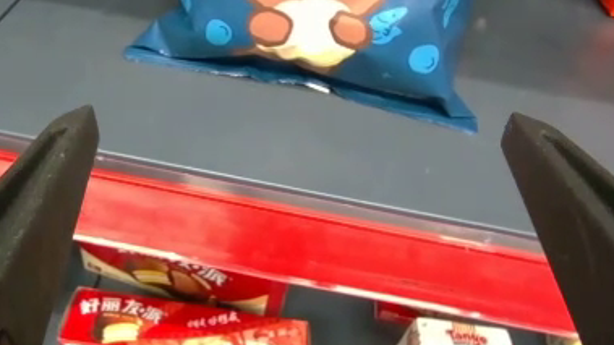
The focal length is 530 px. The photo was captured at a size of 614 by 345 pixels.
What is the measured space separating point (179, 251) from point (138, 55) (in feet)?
0.400

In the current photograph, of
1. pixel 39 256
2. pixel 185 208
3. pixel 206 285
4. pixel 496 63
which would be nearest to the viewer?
pixel 39 256

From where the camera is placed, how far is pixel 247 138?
0.282 m

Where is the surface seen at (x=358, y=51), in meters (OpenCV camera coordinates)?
(0.028, -0.067, 0.290)

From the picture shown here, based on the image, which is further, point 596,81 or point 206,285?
point 206,285

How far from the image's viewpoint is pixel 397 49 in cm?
29.2

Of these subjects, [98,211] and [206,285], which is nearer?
[98,211]

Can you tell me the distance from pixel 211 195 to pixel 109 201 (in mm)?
52

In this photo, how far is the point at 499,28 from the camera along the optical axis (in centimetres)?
41.7

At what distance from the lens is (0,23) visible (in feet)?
1.014

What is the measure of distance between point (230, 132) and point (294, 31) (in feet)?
0.210

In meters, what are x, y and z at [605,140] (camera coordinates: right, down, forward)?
(0.184, -0.021, 0.340)

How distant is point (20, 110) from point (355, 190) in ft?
0.591

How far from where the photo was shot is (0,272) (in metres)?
0.073

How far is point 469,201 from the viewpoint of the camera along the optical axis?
0.925ft

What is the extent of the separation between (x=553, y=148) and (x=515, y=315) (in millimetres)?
204

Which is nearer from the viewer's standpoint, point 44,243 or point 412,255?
point 44,243

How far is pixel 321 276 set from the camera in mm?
280

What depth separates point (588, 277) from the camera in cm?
9.5

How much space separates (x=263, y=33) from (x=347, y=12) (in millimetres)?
46

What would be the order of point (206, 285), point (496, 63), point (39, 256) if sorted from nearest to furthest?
point (39, 256) < point (496, 63) < point (206, 285)

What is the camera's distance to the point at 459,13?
30.9 centimetres

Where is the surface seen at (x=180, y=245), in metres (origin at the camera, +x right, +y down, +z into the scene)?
(-0.066, 0.038, 0.271)
